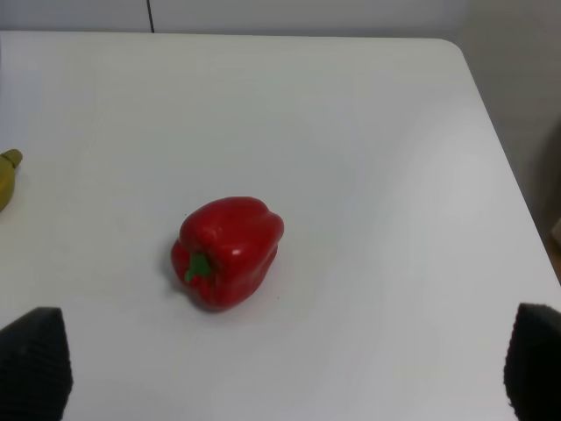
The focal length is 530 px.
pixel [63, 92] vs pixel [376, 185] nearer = Pixel [376, 185]
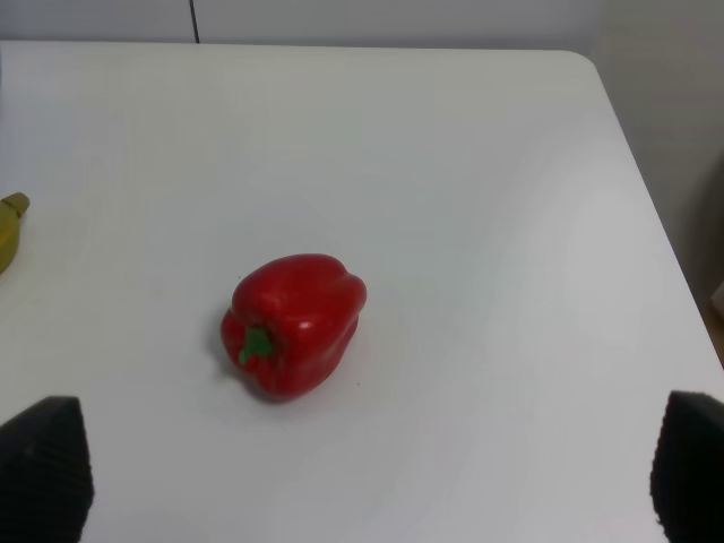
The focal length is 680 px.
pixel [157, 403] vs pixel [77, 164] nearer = Pixel [157, 403]
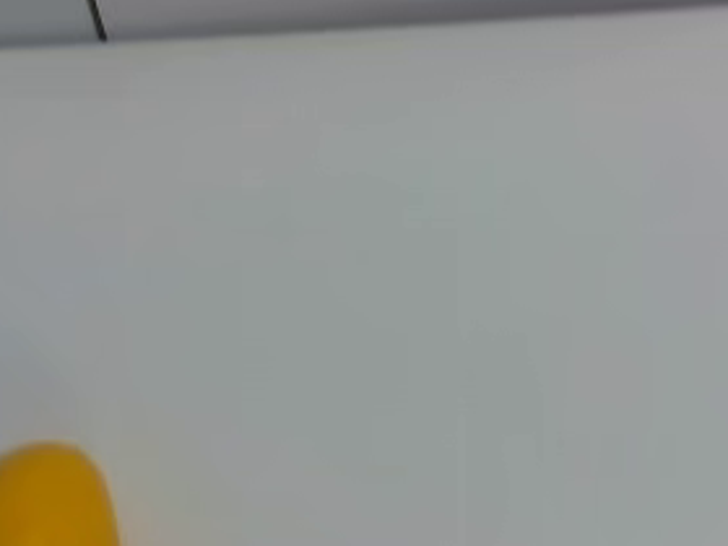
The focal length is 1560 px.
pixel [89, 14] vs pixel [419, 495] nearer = Pixel [419, 495]
